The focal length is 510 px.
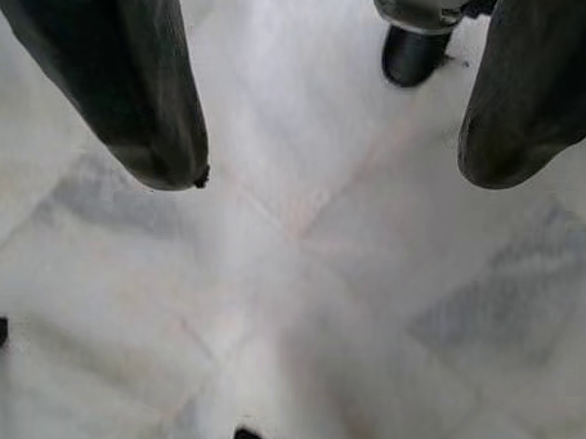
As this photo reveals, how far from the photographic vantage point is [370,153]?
2.071ft

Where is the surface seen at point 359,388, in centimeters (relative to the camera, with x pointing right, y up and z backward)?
(8.5, -21.5, -65.4)

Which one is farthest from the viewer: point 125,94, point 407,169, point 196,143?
point 407,169

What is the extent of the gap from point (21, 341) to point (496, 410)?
62.8 centimetres

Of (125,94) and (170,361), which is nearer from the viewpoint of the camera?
(125,94)

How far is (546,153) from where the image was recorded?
78 millimetres

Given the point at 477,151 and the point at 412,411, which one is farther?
the point at 412,411

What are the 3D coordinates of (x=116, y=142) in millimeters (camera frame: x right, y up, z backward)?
(-25, 11, -74)

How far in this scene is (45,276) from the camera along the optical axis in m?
0.695

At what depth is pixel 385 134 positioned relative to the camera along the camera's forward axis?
0.627 m

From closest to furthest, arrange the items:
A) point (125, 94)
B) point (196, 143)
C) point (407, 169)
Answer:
point (125, 94) → point (196, 143) → point (407, 169)

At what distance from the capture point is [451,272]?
2.061ft

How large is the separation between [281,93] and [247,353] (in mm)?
334

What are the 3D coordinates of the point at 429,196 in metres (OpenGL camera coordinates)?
(0.167, 0.029, -0.625)

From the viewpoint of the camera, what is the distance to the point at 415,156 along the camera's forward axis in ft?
2.049

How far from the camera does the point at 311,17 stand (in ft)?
2.055

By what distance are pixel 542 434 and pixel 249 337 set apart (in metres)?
0.389

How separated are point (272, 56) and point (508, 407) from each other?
527mm

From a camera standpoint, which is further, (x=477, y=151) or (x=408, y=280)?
(x=408, y=280)

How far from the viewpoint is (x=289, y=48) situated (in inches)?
24.93

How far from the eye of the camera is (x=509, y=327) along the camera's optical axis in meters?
0.622

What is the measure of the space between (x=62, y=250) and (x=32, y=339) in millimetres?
129

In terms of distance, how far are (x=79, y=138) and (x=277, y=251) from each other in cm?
29.7
